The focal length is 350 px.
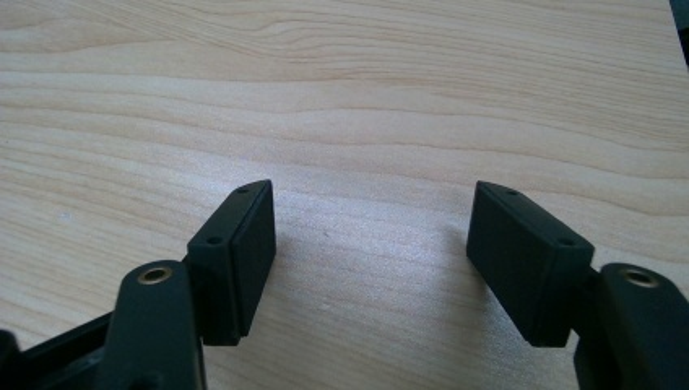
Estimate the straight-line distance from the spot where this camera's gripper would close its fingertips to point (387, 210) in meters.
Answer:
0.007

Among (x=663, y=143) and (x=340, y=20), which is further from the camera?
(x=340, y=20)

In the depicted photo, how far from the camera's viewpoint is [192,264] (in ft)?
0.215

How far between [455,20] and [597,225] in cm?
10.7

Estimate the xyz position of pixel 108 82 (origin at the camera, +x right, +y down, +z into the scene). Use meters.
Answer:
(-0.095, -0.046, 0.142)

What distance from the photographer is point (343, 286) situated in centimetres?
10.4

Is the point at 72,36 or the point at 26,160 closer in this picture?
the point at 26,160

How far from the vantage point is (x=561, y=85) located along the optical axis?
0.144m

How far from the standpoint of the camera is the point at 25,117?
13.3cm

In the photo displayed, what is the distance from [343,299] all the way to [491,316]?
43mm

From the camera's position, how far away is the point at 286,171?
122mm

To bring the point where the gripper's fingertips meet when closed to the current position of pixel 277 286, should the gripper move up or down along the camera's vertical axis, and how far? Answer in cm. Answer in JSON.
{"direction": "down", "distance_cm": 2.1}

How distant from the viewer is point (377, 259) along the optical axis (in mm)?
108

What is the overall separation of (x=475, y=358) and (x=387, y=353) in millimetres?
24

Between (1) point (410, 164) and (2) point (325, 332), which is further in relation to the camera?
(1) point (410, 164)

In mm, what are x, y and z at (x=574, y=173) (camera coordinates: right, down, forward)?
(81, -8, 124)

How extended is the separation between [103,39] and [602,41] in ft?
0.726

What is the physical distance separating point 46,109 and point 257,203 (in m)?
0.114

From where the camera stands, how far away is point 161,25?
15.9 cm

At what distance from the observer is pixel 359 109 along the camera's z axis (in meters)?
0.136

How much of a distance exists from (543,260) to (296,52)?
12.6cm

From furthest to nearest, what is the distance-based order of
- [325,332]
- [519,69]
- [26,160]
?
[519,69], [26,160], [325,332]

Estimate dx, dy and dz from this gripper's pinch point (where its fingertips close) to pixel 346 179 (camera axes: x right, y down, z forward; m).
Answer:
(-0.008, -0.012, 0.009)

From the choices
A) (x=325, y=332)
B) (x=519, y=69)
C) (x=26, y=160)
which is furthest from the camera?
(x=519, y=69)

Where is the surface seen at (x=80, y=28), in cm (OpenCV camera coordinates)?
(-11.8, -7.5, 15.7)

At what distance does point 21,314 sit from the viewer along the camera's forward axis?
9.9 centimetres

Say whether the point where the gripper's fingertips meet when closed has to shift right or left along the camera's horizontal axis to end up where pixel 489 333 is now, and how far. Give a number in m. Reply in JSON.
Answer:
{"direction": "right", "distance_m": 0.032}
